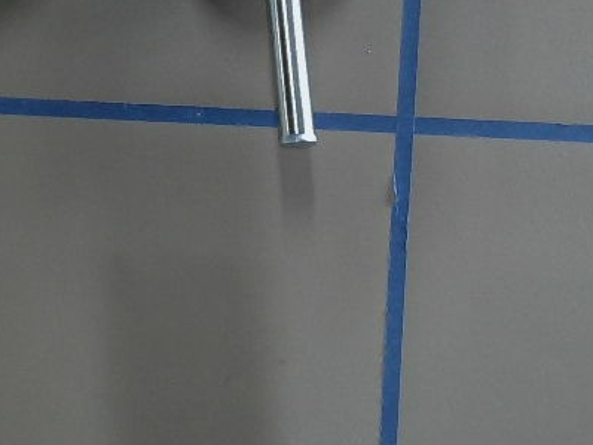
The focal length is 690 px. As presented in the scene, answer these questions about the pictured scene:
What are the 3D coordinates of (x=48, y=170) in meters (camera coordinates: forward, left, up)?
(0.399, 0.144, 0.030)

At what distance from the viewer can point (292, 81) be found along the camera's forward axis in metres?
0.34

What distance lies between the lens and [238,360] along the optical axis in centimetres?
39.9

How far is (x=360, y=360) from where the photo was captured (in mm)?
396

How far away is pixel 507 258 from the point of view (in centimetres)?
39.0

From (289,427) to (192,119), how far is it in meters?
0.18

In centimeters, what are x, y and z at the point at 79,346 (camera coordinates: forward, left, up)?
(40.2, 12.5, -7.1)

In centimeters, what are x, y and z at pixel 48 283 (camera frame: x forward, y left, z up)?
(40.2, 14.4, -3.5)

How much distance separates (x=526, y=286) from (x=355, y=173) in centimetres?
11.6

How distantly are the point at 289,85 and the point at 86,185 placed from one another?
140 mm

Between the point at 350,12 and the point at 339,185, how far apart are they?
3.90 inches

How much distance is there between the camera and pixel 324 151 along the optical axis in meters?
0.39

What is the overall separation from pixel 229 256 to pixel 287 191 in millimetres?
50

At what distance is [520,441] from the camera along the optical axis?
1.290ft

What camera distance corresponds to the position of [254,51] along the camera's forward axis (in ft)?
1.28

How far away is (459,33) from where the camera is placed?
38.6 cm

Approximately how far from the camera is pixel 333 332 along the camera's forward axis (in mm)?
396

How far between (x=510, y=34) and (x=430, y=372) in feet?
0.65
